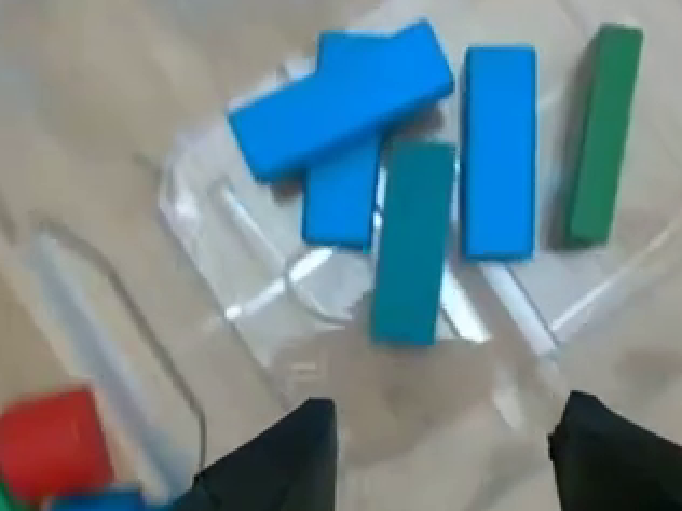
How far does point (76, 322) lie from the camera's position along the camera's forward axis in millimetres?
272

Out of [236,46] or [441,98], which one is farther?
[236,46]

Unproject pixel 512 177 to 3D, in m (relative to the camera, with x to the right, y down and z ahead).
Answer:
(0.061, -0.027, 0.246)

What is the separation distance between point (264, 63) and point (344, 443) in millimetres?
149

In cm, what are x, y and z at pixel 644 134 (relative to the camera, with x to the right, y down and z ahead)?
(11.7, -4.6, 26.6)

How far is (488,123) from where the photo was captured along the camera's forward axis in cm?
24.8

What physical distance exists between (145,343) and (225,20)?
12.9cm

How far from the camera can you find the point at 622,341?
25.9cm

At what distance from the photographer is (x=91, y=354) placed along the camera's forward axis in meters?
0.27

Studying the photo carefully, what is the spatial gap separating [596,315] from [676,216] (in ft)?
0.16

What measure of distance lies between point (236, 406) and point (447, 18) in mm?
170

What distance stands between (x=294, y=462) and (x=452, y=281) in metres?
0.19

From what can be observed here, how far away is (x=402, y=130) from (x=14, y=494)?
0.635ft

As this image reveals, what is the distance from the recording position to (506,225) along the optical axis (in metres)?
0.24

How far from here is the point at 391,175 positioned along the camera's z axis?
0.25 meters

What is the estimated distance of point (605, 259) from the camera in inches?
10.32

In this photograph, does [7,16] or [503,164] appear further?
[7,16]

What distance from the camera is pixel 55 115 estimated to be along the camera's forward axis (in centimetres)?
28.1

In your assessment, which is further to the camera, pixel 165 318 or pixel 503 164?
pixel 165 318

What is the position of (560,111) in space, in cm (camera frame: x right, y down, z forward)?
(8.4, -5.5, 26.7)

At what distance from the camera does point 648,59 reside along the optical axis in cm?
26.9
